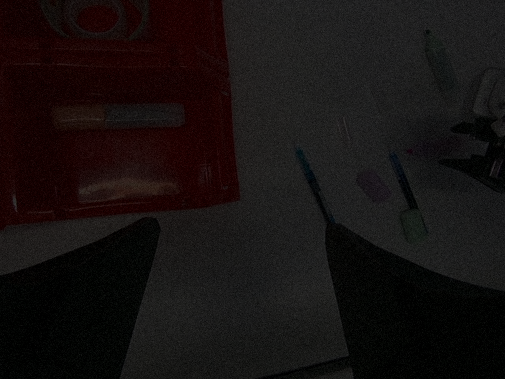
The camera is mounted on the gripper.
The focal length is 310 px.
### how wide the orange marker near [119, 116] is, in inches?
0.9 in

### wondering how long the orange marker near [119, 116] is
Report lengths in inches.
4.5 in

